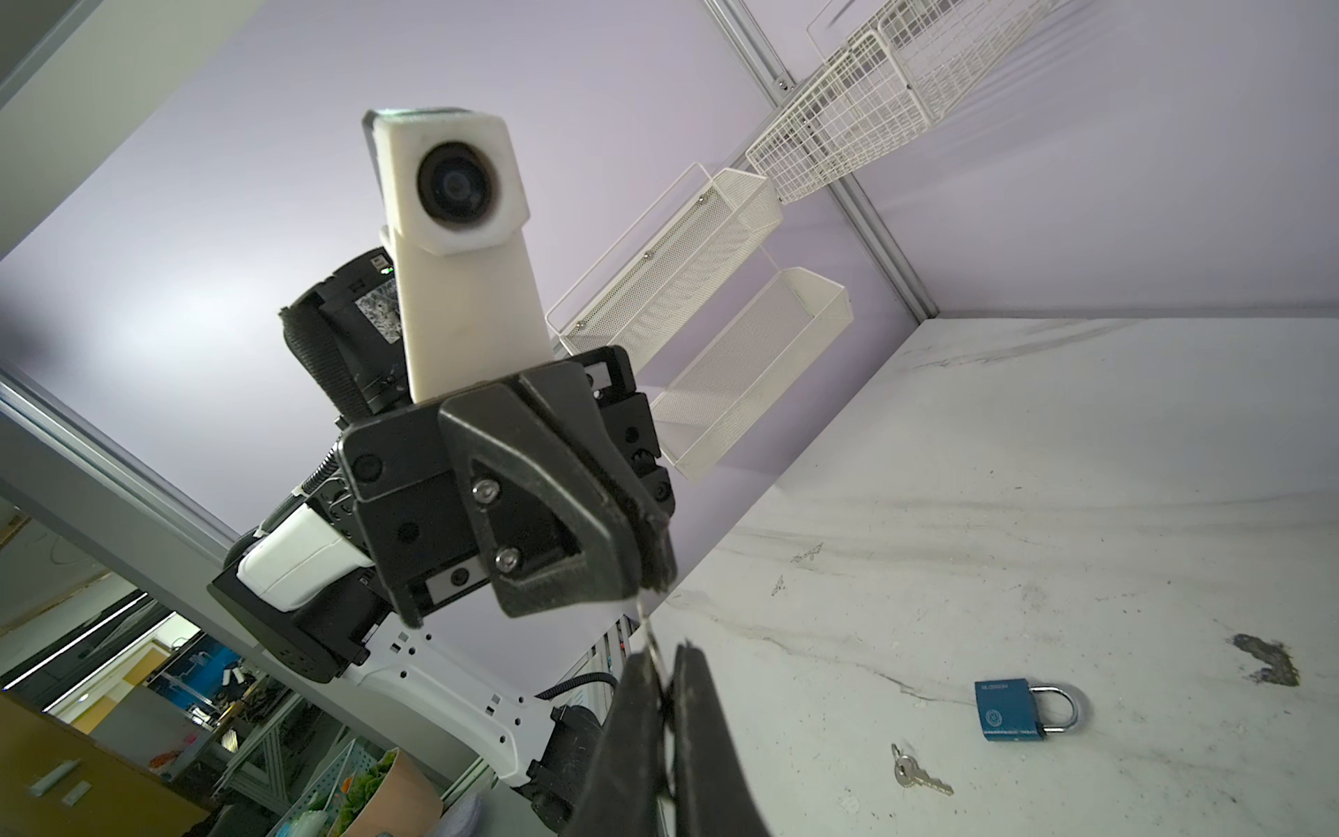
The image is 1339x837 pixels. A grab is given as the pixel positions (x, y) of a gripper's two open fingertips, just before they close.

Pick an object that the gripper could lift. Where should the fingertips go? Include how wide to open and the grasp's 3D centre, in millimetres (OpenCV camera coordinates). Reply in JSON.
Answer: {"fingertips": [[969, 714], [1061, 713]], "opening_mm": 59, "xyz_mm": [255, 210, 341]}

